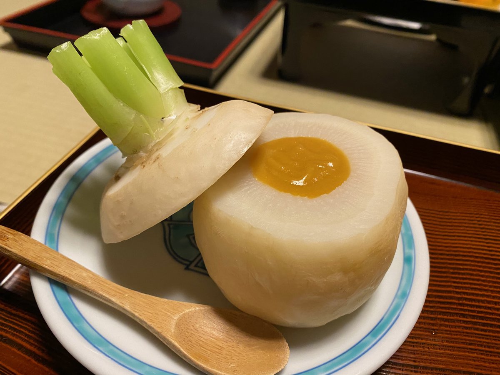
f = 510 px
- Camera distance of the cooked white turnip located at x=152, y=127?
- roughly 20.9 cm
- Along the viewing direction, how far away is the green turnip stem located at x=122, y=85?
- roughly 20.4 cm
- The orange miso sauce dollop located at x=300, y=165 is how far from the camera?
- roughly 19.3 cm
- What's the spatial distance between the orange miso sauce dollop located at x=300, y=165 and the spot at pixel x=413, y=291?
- roughly 6.6 cm
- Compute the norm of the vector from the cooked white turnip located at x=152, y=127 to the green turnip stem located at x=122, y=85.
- roughly 2.0 cm
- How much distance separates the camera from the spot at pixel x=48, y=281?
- roughly 19.2 cm
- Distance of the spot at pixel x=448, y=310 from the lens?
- roughly 21.1 cm
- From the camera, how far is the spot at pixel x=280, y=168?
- roughly 19.4 cm
